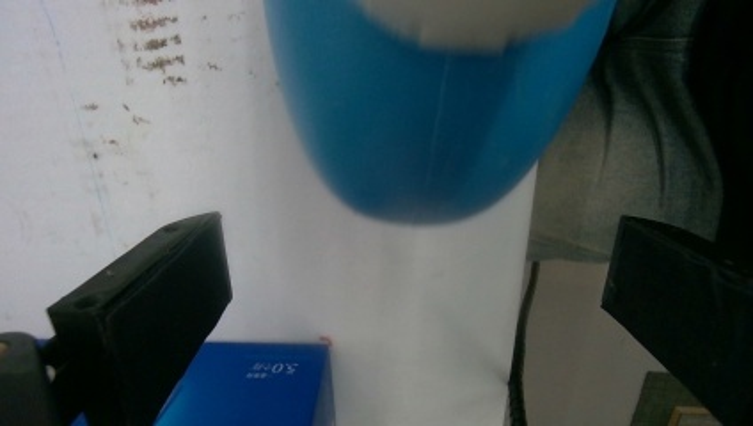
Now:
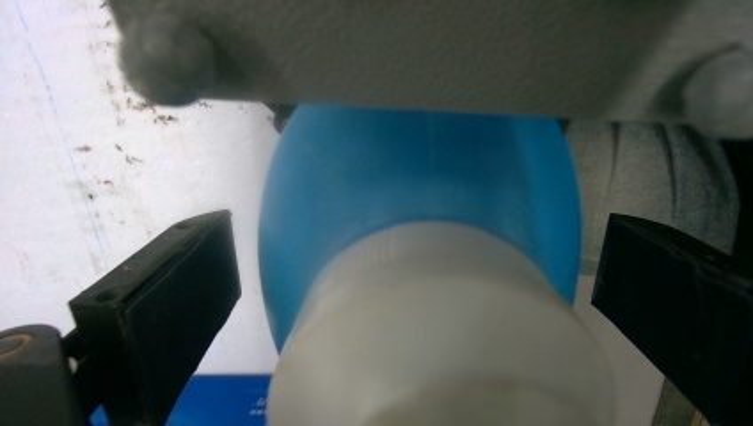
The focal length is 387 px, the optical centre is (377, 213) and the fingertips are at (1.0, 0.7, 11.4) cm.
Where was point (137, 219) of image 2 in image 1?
[141, 180]
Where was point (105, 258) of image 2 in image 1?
[106, 219]
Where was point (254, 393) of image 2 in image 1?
[251, 358]
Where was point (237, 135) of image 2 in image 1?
[245, 99]
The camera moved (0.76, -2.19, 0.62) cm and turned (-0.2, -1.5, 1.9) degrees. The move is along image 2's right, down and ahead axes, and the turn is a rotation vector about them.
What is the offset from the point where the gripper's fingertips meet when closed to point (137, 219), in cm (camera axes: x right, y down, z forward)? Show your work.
Same point in image 1: (141, 180)
Lens distortion: small
With the camera's turn undone = (141, 180) rotated by (0.2, 1.5, -1.9) degrees = (154, 187)
Parallax in y = 187 - 219 = -32 px
Pixels from centre = 187 - 213 = -26 px
Depth = (focal length × move down - pixels from centre × move ahead) / parallax = (387 × (-2.19) - (-26) × 0.62) / (-32) = (-847.53 - (-16.12)) / (-32) = -831.41 / (-32) = 26.0 cm
Right of the camera = (x - centre x) × depth / focal length = (137 - 377) × 26.0 / 387 = -16.1 cm
Down from the camera = (y - centre y) × depth / focal length = (219 - 213) × 26.0 / 387 = 0.4 cm
Offset = (right, down, depth) - fingertips = (-16.1, 0.4, 26.0) - (1.0, 0.7, 11.4) = (-17.1, -0.3, 14.6) cm
Between the fingers? no
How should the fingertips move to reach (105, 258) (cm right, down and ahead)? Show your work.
Same point in image 1: (106, 219)
Lens distortion: small
With the camera's turn undone = (106, 219) rotated by (0.2, 1.5, -1.9) degrees = (121, 226)
Parallax in y = 226 - 258 = -32 px
Pixels from centre = 226 - 213 = 13 px
Depth = (focal length × move down - pixels from centre × move ahead) / parallax = (387 × (-2.19) - 13 × 0.62) / (-32) = (-847.53 - 8.06) / (-32) = -855.59 / (-32) = 26.7 cm
Right of the camera ≈ -18.9 cm
Down from the camera ≈ 3.1 cm
Offset = (right, down, depth) - fingertips = (-18.9, 3.1, 26.7) - (1.0, 0.7, 11.4) = (-19.9, 2.4, 15.3) cm
Between the fingers? no
